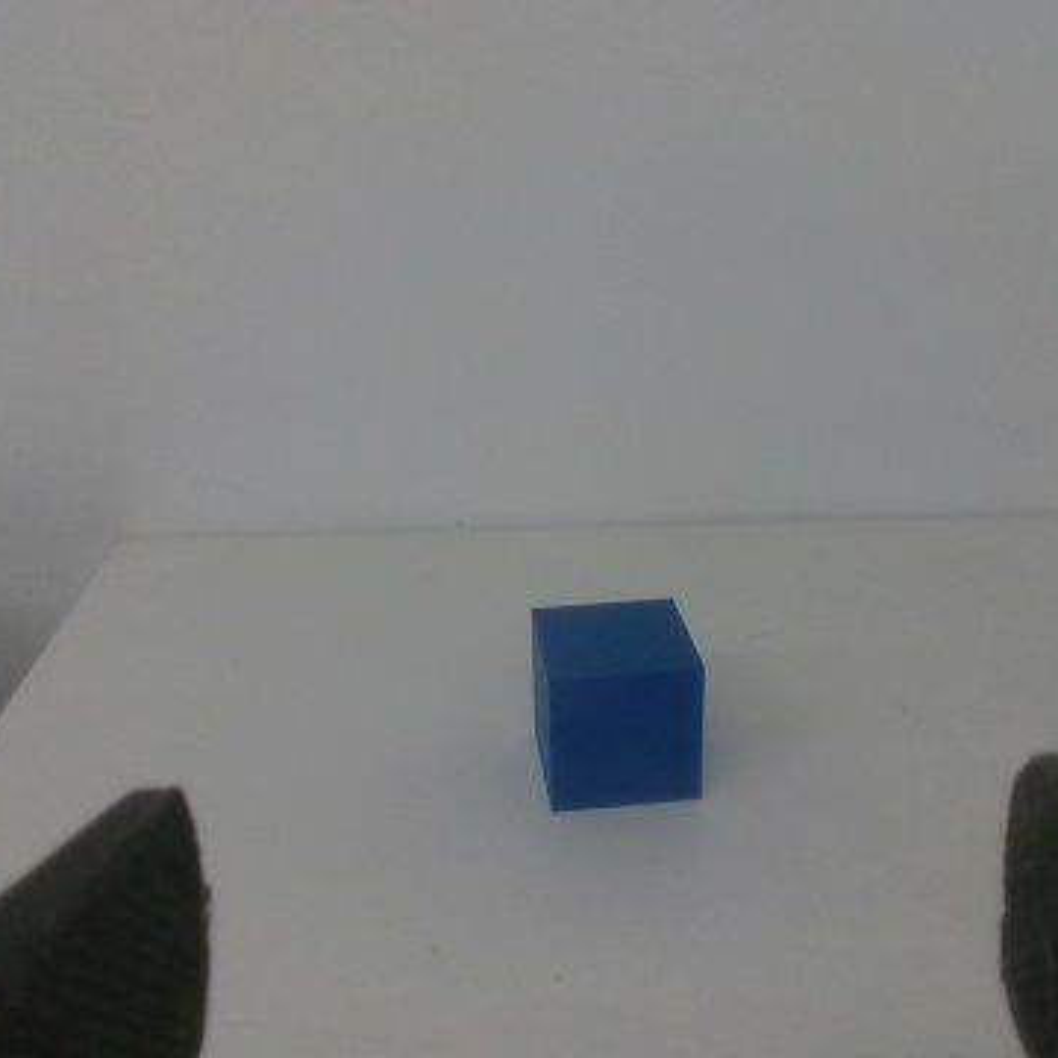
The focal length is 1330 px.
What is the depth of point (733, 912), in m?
0.407
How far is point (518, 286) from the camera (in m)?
0.616
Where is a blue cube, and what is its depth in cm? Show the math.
Location: (615, 650)
Endpoints: (613, 603), (626, 802)
Apparent size = √((626 - 613)² + (802 - 603)²) = 199 px
Real size ≈ 7.1 cm
Depth = focal length × real size / apparent size = 1330 × 7.1 / 199 = 47.5 cm
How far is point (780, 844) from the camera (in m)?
0.436
